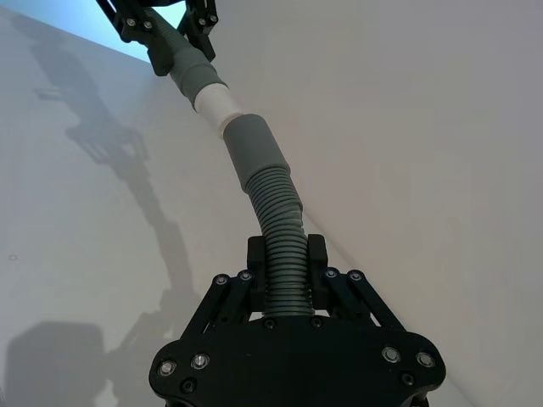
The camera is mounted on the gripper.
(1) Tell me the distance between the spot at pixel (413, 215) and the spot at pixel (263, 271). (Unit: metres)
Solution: 0.385
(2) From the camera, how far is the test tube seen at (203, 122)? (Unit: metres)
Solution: Test tube not found
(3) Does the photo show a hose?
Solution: Yes
